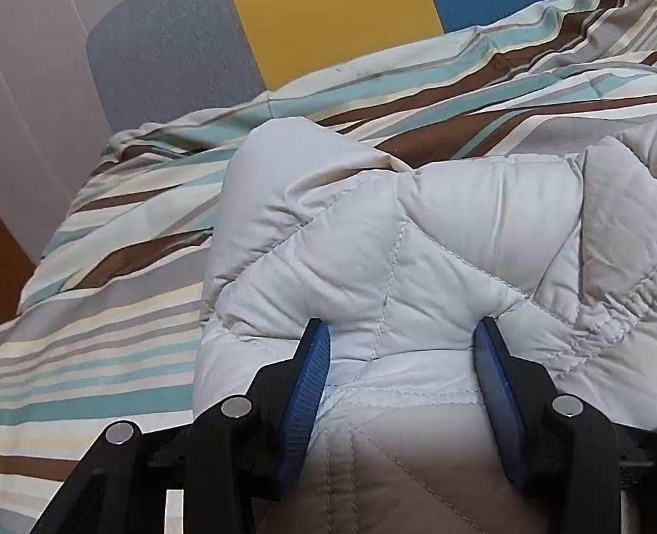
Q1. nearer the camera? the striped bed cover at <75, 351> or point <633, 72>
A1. the striped bed cover at <75, 351>

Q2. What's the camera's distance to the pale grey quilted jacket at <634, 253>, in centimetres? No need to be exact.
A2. 9 centimeters

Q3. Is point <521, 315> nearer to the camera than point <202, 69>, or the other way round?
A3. point <521, 315>

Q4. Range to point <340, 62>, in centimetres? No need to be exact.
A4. 74 centimeters

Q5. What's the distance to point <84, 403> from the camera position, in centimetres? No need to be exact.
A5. 25 centimeters

